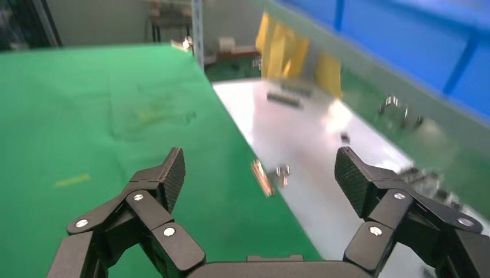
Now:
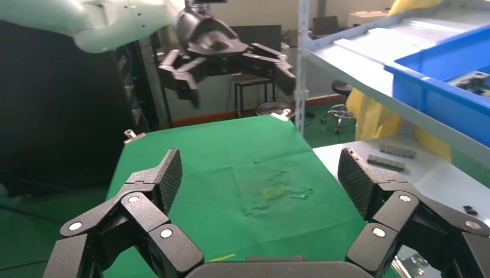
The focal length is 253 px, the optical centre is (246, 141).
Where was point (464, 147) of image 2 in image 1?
[306, 33]
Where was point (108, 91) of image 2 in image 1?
out of view
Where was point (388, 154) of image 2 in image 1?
[287, 92]
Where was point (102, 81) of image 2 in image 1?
out of view
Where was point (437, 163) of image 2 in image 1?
[328, 100]
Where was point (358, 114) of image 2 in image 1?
[263, 50]
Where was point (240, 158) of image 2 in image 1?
[121, 83]
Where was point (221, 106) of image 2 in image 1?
hidden
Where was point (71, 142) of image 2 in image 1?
out of view
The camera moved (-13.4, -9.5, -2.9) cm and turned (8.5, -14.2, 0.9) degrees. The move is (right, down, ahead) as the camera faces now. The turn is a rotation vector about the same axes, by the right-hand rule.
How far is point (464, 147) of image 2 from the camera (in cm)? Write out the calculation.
In image 1: (306, 33)
Lens distortion: small
Without the rotation = (306, 33) rotated by (-8.5, 14.2, -0.9) degrees = (371, 66)
Parallax in x = 371 − 464 = -93 px
Pixels from centre = 371 − 246 = 125 px
Depth = (focal length × move right − pixels from centre × move ahead) / parallax = (253 × (-13.4) − 125 × (-2.9)) / (-93) = (-3390.2 − (-362.5)) / (-93) = -3027.7 / (-93) = 32.6 cm
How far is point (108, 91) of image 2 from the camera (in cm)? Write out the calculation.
In image 1: out of view, so can't triangulate
Estimated depth ≈ 154.3 cm
